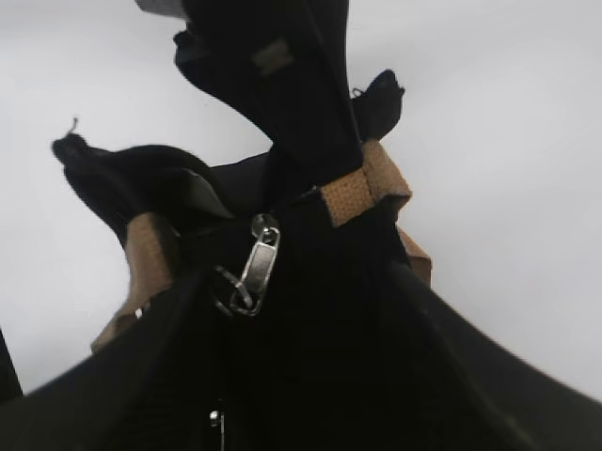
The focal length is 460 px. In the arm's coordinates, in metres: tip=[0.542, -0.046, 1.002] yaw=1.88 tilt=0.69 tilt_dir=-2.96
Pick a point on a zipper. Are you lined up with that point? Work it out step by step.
Zipper: pixel (259, 263)
Going straight down, the gripper lands at: (288, 309)
Offset right in the image ≈ -0.010 m
Offset up in the image ≈ 0.015 m
Image right, in the arm's axes = (cos(yaw), sin(yaw)) = (cos(1.88), sin(1.88)) = (-0.304, 0.953)
Image up, in the arm's axes = (-sin(yaw), cos(yaw)) = (-0.953, -0.304)
Move = offset right × image right + offset up × image up = -0.010 × (-0.304, 0.953) + 0.015 × (-0.953, -0.304) = (-0.011, -0.014) m
New position = tip + move = (0.542, -0.046) + (-0.011, -0.014) = (0.531, -0.060) m
Distance to move = √((-0.011)² + (-0.014)²) = 0.018 m
Lined up (within 0.02 m)? 0.018 < 0.02, so yes
